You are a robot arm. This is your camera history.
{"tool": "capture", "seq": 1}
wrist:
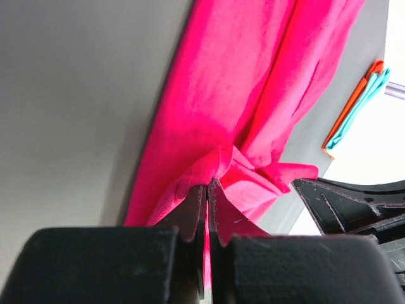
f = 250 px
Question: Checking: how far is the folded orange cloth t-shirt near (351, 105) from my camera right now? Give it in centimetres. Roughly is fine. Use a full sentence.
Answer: In camera coordinates, the folded orange cloth t-shirt near (351, 105) has a depth of 52 cm.

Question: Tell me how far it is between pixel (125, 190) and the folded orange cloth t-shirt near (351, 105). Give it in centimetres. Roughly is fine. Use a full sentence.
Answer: The segment joining pixel (125, 190) and the folded orange cloth t-shirt near (351, 105) has a length of 53 cm.

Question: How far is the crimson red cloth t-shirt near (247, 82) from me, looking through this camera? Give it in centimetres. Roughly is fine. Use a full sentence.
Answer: The camera sees the crimson red cloth t-shirt near (247, 82) at a depth of 18 cm.

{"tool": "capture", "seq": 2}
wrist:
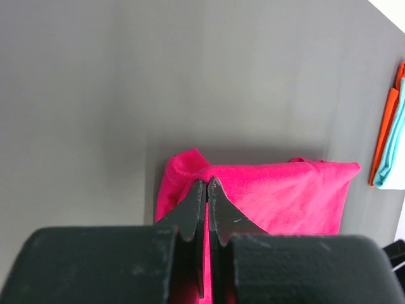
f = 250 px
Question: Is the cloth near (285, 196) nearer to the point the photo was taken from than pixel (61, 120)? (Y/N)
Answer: N

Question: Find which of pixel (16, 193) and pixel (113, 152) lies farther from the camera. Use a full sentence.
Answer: Of pixel (16, 193) and pixel (113, 152), the more distant from the viewpoint is pixel (113, 152).

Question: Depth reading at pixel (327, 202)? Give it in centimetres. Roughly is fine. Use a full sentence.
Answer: Pixel (327, 202) has a depth from the camera of 27 cm.

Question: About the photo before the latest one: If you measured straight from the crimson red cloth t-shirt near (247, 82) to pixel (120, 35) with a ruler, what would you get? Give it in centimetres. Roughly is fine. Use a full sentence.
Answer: Measured in 3D, the distance from the crimson red cloth t-shirt near (247, 82) to pixel (120, 35) is 10 cm.

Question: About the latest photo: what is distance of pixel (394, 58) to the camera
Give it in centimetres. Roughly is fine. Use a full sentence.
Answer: The estimated depth of pixel (394, 58) from the camera is 39 cm.

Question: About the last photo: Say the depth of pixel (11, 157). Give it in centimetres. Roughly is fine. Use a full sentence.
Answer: Pixel (11, 157) appears at a camera distance of 12 cm.

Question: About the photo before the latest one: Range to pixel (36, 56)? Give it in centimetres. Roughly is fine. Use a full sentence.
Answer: Seen from the camera, pixel (36, 56) lies at a depth of 9 cm.

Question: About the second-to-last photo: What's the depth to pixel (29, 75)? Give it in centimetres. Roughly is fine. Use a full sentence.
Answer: The distance between the lens and pixel (29, 75) is 9 cm.

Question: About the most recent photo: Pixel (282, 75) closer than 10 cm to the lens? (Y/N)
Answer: N

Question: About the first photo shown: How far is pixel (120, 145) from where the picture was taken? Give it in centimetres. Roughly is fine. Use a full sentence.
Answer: Looking through the camera, pixel (120, 145) is about 14 cm away.

